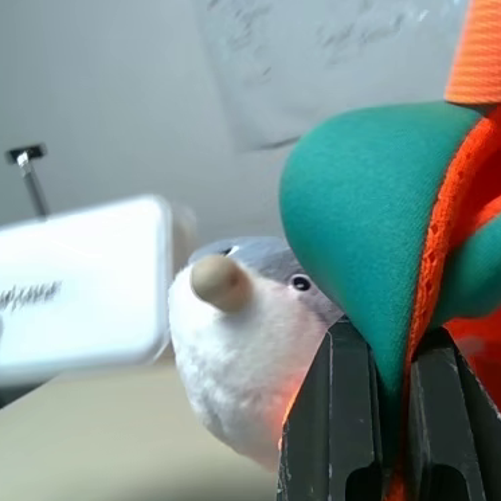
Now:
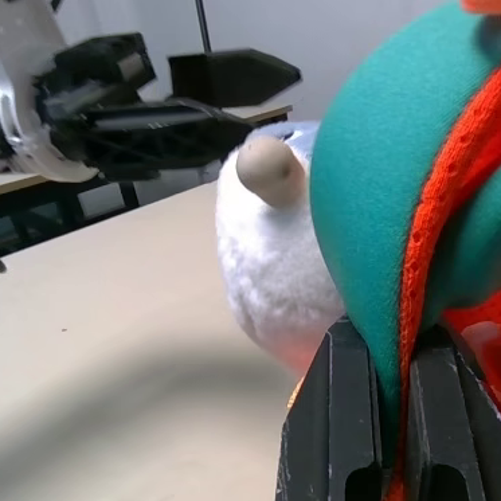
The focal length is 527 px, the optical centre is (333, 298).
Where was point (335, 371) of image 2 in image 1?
on the gripper
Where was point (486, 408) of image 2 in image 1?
on the gripper
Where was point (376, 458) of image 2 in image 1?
on the gripper
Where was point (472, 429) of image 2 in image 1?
on the gripper
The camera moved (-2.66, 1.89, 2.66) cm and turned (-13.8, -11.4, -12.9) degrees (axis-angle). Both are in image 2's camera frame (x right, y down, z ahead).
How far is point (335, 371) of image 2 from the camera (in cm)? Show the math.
In image 1: it moves with the camera, so can't triangulate
Estimated depth ≈ 9.8 cm
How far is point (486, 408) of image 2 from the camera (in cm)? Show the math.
In image 1: it moves with the camera, so can't triangulate
Estimated depth ≈ 9.0 cm
